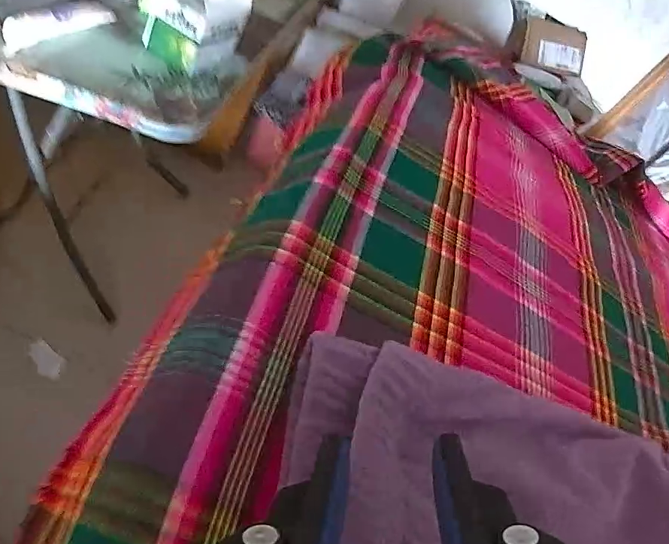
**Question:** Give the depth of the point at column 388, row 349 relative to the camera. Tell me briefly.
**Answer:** Maybe 0.176 m.

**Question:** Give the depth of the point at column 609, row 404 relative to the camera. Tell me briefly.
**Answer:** Maybe 0.269 m.

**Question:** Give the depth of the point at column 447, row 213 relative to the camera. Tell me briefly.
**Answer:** Maybe 0.302 m.

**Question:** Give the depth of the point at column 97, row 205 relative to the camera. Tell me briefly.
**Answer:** Maybe 0.952 m.

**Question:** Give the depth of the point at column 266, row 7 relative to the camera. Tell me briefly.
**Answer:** Maybe 0.659 m.

